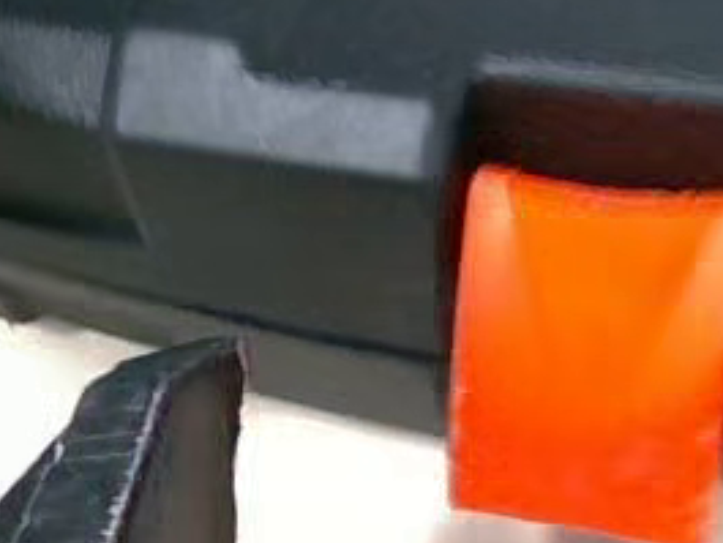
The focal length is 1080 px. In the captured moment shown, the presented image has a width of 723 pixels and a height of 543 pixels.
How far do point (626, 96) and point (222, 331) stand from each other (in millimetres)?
64

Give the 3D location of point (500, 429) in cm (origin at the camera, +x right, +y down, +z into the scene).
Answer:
(1.4, 1.6, 10.9)

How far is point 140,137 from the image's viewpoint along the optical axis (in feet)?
0.409

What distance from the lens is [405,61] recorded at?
0.382 ft

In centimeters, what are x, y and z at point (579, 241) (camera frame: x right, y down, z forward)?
(2.2, -0.3, 10.6)

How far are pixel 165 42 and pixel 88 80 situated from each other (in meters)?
0.010

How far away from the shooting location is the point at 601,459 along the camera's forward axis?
10.7 centimetres

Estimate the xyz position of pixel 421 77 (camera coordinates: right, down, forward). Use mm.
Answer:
(6, -20, 114)

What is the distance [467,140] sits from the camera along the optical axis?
11.4 centimetres

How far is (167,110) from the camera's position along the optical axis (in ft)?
0.405

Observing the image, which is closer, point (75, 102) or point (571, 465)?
point (571, 465)

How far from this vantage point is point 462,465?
11.2cm

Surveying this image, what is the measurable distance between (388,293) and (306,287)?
11 millimetres

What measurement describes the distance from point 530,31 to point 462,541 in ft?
0.224

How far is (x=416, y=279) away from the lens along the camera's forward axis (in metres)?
0.121

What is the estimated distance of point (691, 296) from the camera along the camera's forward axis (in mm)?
103

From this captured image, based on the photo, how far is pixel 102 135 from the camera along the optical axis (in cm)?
12.8

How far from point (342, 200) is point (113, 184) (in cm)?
3.2

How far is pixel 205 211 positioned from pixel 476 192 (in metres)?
0.034
